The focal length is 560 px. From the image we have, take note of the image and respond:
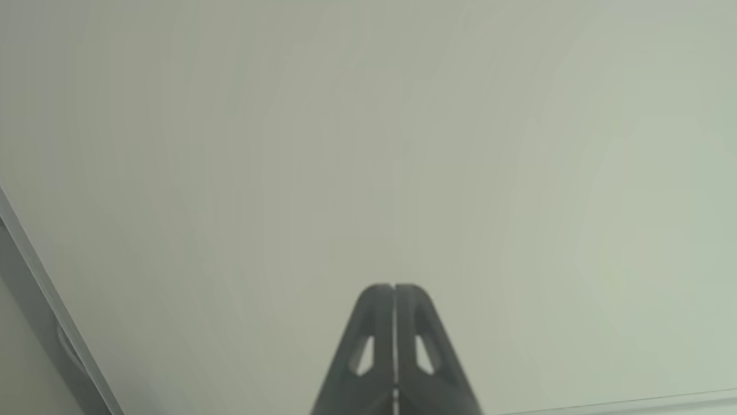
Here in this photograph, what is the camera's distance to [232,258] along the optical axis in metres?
0.76

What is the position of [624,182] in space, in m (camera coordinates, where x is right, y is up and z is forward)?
(0.335, 0.033, 0.717)

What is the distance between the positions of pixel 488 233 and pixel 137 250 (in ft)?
1.53

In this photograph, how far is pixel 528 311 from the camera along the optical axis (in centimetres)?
82.2

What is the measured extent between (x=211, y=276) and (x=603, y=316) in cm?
58.2

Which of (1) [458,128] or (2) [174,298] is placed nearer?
(1) [458,128]

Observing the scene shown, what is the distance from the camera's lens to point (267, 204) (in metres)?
0.72

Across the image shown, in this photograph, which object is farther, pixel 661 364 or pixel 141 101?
pixel 661 364

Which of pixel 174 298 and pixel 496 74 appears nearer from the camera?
pixel 496 74

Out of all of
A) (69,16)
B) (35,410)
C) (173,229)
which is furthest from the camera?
(35,410)

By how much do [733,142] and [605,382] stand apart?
1.429ft

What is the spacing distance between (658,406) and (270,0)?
87.9 centimetres

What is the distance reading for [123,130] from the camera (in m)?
0.67

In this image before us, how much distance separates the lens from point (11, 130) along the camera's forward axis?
2.170 feet

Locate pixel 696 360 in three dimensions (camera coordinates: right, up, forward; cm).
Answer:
(54.7, -25.4, 87.6)

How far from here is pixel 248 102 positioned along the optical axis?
654mm

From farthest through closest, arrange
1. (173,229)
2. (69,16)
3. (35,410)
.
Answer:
(35,410) > (173,229) > (69,16)

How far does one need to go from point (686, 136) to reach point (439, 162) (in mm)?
313

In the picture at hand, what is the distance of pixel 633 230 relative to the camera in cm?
75.2

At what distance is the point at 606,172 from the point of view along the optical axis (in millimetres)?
710

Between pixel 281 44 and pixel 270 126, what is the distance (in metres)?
0.10

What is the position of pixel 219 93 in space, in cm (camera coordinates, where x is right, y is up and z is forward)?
(-16.4, 12.6, 64.8)

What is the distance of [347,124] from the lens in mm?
671
